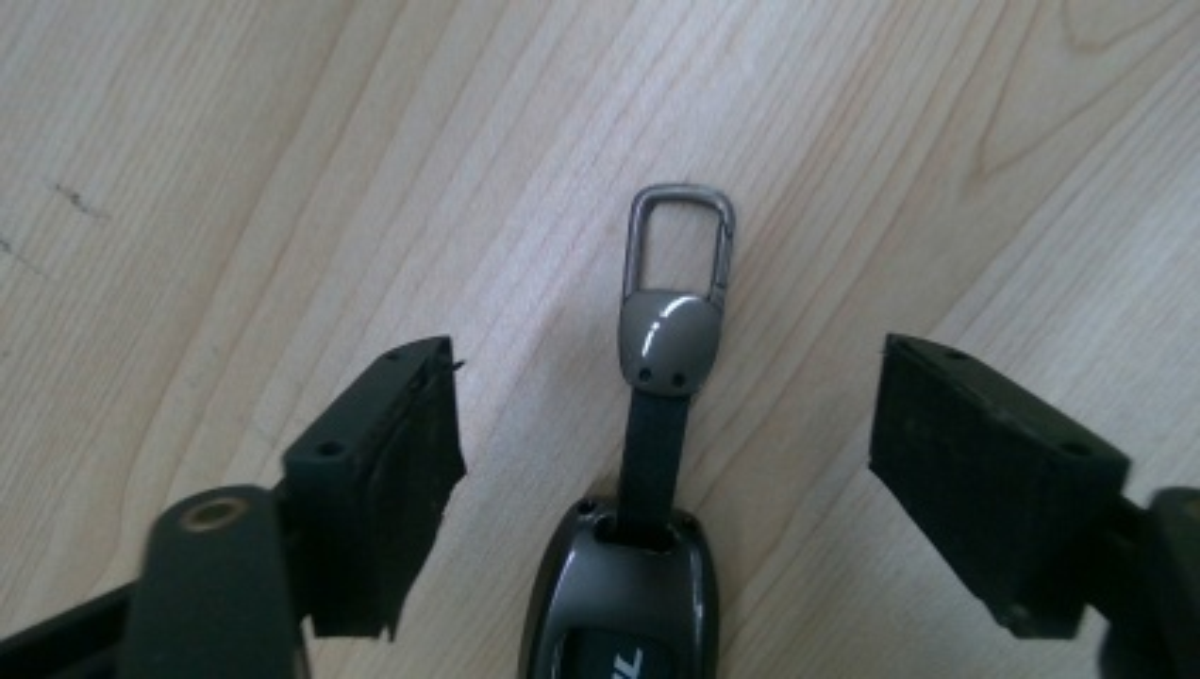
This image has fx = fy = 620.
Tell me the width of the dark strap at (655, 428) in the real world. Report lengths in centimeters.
approx. 1cm
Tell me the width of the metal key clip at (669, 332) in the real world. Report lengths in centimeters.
approx. 2cm
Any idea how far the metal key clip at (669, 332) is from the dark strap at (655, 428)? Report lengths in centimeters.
approx. 2cm
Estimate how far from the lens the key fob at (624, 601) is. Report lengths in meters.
approx. 0.13m
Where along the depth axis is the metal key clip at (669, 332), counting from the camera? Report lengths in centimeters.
approx. 12cm
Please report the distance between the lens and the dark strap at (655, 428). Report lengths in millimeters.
approx. 125mm
